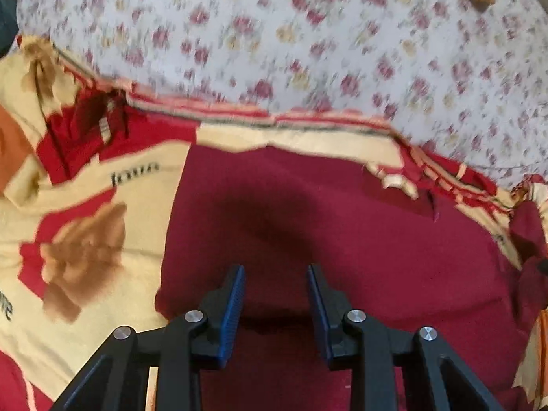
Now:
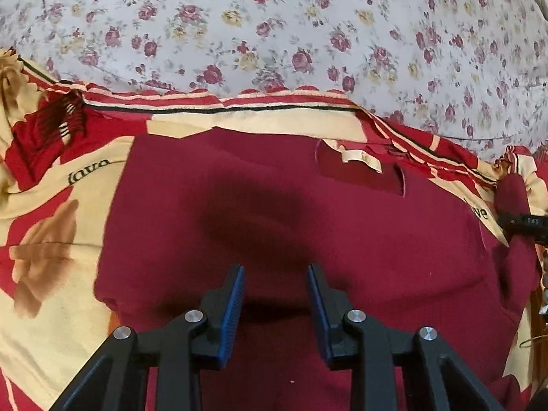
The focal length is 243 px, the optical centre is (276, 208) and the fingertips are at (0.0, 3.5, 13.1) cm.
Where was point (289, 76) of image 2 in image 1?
[337, 99]
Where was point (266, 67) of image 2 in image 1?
[317, 87]
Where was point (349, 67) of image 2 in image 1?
[391, 94]
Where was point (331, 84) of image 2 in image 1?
[374, 110]
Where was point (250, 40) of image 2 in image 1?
[303, 59]
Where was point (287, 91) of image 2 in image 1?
[334, 113]
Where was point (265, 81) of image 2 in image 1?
[314, 101]
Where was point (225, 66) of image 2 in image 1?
[277, 82]
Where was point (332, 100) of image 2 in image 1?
[375, 126]
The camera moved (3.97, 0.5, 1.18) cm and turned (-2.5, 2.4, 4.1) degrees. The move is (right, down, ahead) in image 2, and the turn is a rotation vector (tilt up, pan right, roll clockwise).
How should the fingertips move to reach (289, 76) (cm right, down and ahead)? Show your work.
Match in image 1: (337, 99)
Lens distortion: too large to triangulate
Depth ≈ 26.8 cm
Right of the camera ≈ 1.6 cm
Down from the camera ≈ -16.2 cm
From the fingertips = (right, down, depth) - fingertips = (1.6, -16.2, 26.8) - (0.0, 3.5, 13.1) = (1.6, -19.7, 13.7) cm
Between the fingers? no
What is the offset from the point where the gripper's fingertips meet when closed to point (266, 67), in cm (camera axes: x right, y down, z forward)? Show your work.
Match in image 1: (317, 87)
Lens distortion: too large to triangulate
Depth ≈ 25.8 cm
Right of the camera ≈ -1.3 cm
Down from the camera ≈ -17.1 cm
From the fingertips = (right, down, depth) - fingertips = (-1.3, -17.1, 25.8) - (0.0, 3.5, 13.1) = (-1.3, -20.6, 12.7) cm
Between the fingers? no
